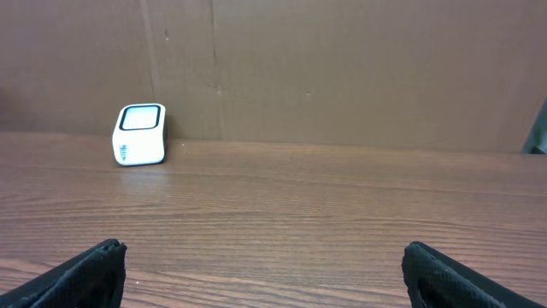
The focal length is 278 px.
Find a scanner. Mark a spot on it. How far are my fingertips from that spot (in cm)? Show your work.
Where the fingertips would meet: pixel (270, 254), depth ≈ 9.5 cm
Scanner: pixel (140, 133), depth ≈ 51.5 cm
Ahead = object depth - fingertip depth = 51.5 - 9.5 = 42.0 cm
Right of the fingertips ≈ -24.3 cm
Down from the fingertips ≈ -7.0 cm
Straight-line distance = sqrt(ahead^2 + right^2 + down^2) = sqrt(42.0^2 + (-24.3)^2 + (-7.0)^2) = 49.0 cm
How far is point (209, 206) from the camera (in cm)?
41.8
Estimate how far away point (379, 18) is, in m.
0.508
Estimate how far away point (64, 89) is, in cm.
63.8
